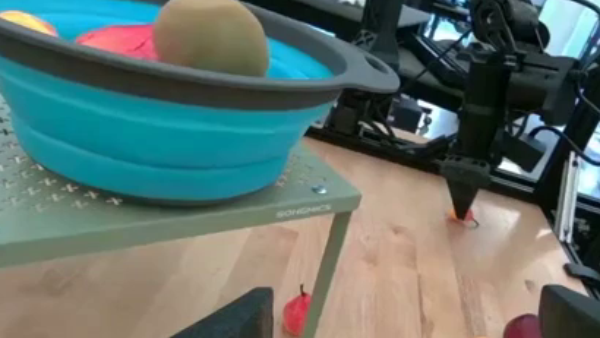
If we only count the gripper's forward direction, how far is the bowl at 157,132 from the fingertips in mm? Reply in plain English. Around 94 millimetres forward.
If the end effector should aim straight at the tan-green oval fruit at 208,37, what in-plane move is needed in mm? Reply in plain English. Move 80 millimetres to the left and 60 millimetres up to align with the tan-green oval fruit at 208,37.
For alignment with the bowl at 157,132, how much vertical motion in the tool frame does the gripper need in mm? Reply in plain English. Estimate: 24 millimetres up.
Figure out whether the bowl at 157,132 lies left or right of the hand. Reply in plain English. I'm going with left.
